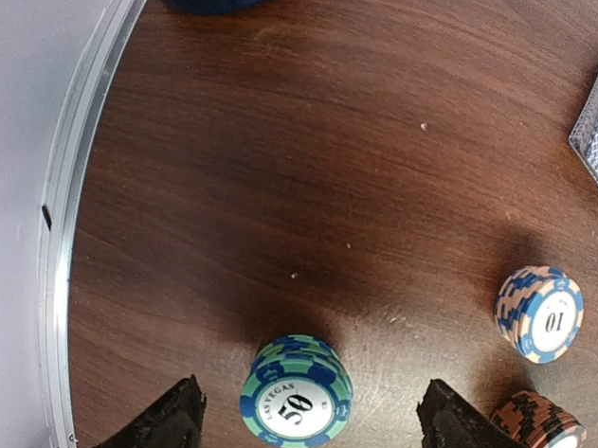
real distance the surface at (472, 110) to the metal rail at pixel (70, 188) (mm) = 201
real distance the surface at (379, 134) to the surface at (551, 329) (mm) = 115
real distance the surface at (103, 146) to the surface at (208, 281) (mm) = 84
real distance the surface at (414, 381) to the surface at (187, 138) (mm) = 154
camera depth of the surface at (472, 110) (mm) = 128
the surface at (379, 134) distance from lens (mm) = 130
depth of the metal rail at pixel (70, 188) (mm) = 135
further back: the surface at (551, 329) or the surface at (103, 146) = surface at (103, 146)
